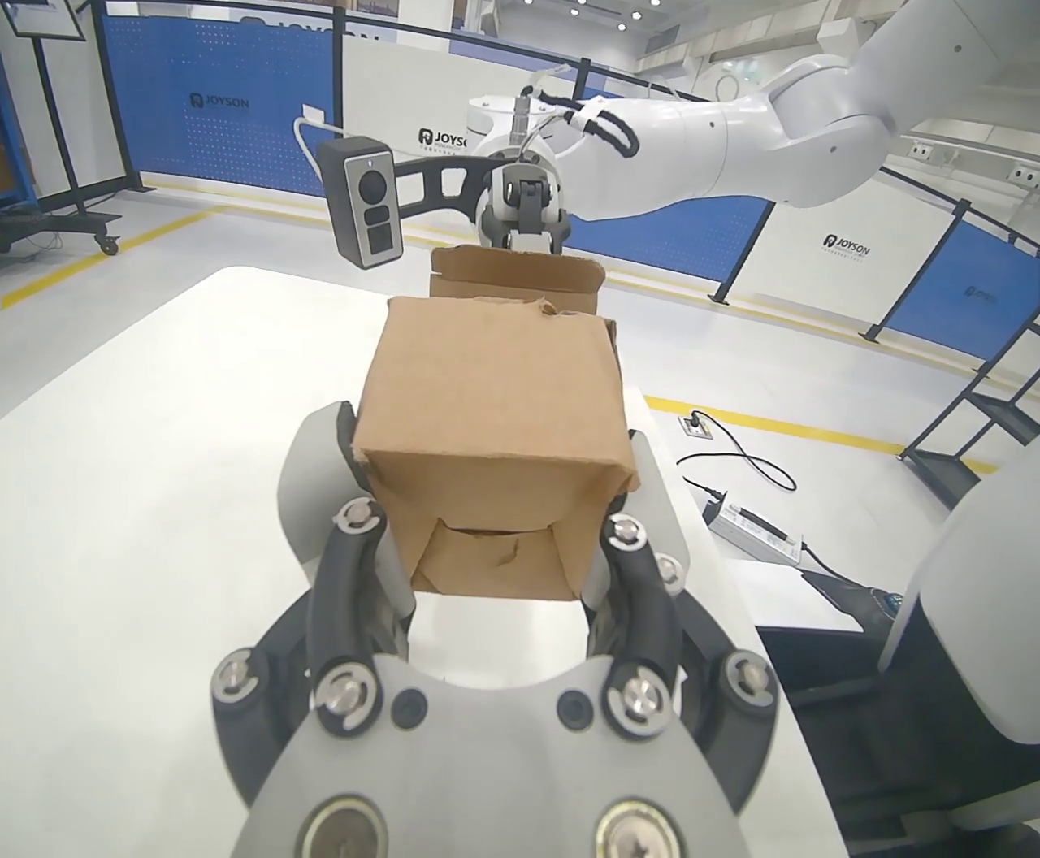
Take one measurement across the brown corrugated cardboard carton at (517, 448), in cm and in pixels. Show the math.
Actual size ≈ 6.8 cm
Endpoints: (353, 440), (632, 454)
Apparent size = √((632 - 353)² + (454 - 440)²) = 279 px
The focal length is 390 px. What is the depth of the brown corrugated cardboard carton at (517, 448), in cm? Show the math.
Depth = focal length × actual size / apparent size = 390 × 6.8 / 279 = 9.5 cm
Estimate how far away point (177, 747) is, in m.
0.162
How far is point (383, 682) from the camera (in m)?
0.062
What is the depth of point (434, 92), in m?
2.257
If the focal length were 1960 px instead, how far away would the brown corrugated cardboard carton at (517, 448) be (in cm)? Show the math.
Depth = focal length × actual size / apparent size = 1960 × 6.8 / 279 = 47.8 cm
